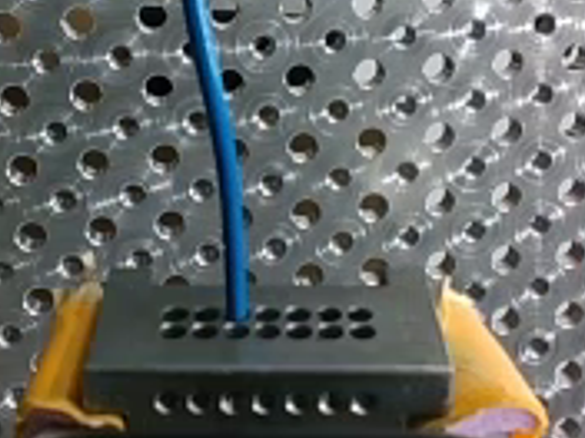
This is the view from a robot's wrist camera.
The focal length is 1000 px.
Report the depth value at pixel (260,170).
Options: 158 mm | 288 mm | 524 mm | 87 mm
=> 288 mm
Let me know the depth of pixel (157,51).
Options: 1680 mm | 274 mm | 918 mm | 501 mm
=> 274 mm
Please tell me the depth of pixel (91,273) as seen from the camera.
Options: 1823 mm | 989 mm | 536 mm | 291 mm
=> 291 mm
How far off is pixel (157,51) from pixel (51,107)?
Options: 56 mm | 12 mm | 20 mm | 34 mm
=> 34 mm
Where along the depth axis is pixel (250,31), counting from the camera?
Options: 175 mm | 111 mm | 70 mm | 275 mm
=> 275 mm
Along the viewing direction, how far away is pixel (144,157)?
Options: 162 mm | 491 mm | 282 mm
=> 282 mm
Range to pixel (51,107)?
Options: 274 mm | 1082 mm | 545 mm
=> 274 mm
